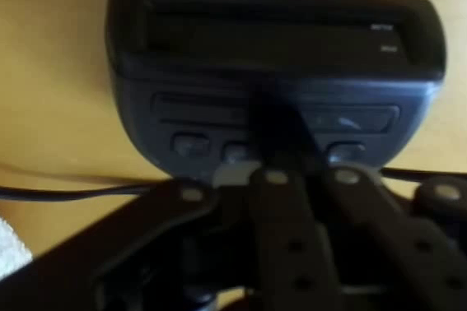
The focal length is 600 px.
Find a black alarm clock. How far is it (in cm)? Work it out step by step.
Pixel: (289, 34)
Edges: (111, 80), (443, 80)
Size in pixels = 443 - 111 = 332 px
Physical size ≈ 9.2 cm
Distance from the camera = focal length · physical size / size in pixels = 600 · 9.2 / 332 = 16.6 cm
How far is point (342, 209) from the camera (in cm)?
11.6
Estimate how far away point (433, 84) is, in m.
0.17
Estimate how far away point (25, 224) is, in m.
0.26
